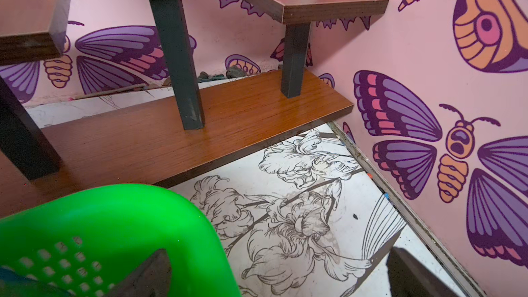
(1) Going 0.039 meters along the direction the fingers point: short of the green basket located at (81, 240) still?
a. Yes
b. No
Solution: b
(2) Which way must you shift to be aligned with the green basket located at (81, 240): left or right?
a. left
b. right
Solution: a
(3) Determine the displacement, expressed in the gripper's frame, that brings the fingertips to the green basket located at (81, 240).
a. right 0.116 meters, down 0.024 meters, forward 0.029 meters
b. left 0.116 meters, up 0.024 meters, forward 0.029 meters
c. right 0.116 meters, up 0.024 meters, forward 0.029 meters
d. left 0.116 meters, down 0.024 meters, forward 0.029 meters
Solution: d
